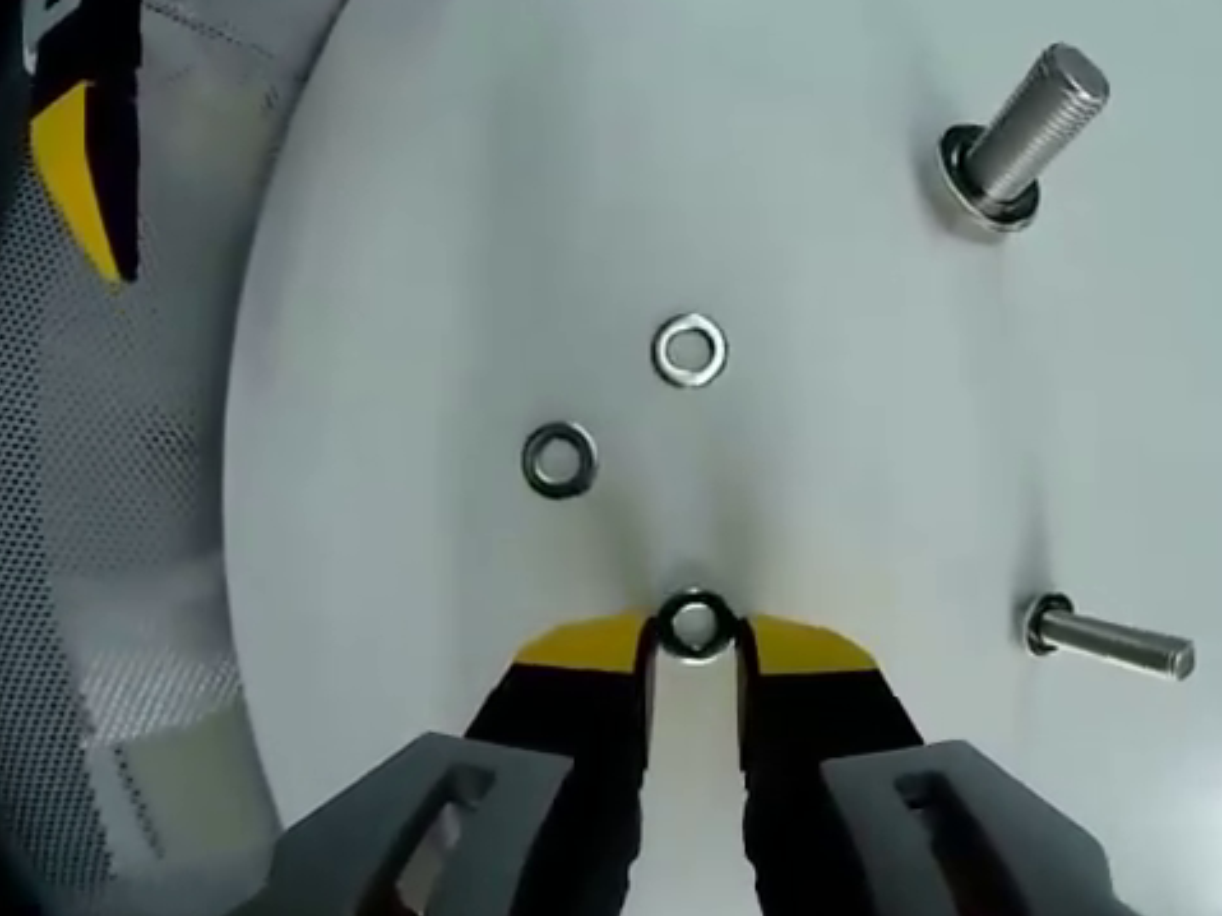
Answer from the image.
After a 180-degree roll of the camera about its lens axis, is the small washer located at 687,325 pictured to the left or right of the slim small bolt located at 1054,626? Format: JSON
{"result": "right"}
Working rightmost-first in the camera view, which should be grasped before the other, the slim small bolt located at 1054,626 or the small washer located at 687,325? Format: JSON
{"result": "the slim small bolt"}
